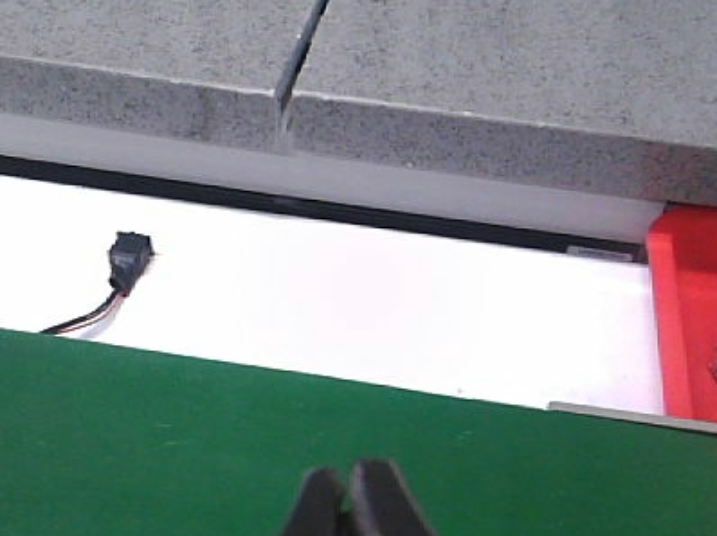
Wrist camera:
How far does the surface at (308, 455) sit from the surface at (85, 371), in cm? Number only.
10.3
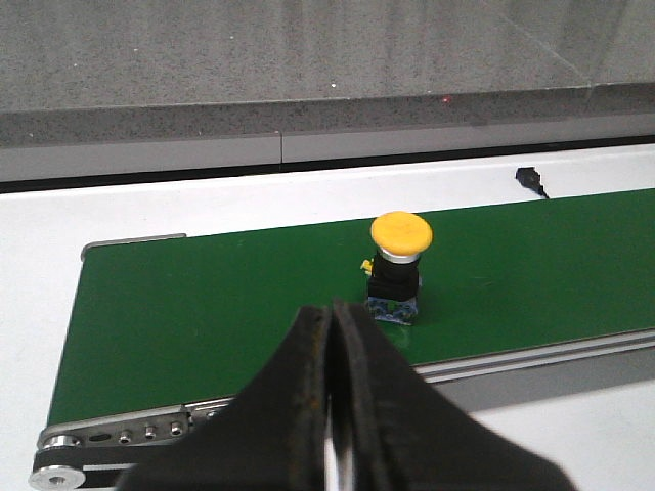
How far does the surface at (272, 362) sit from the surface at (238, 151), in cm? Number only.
51.2
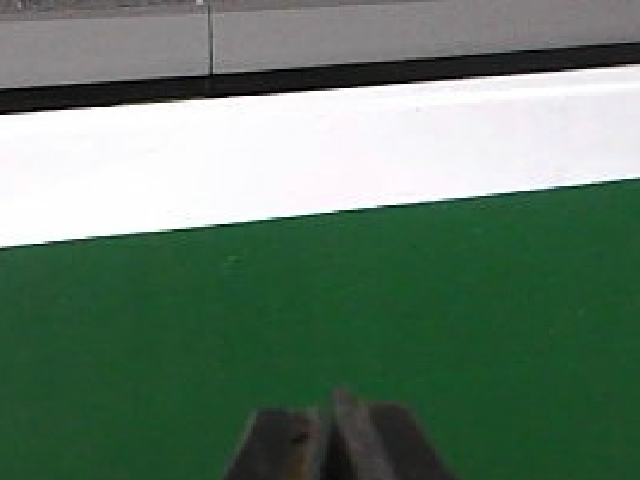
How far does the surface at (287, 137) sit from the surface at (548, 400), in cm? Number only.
25.1
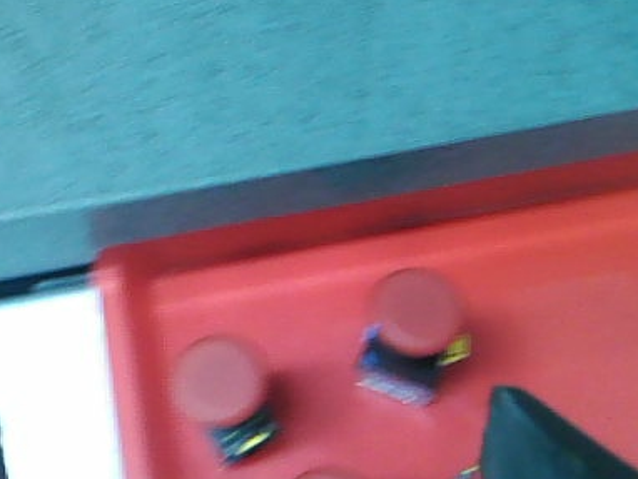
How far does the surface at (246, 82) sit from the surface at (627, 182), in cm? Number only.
20.7
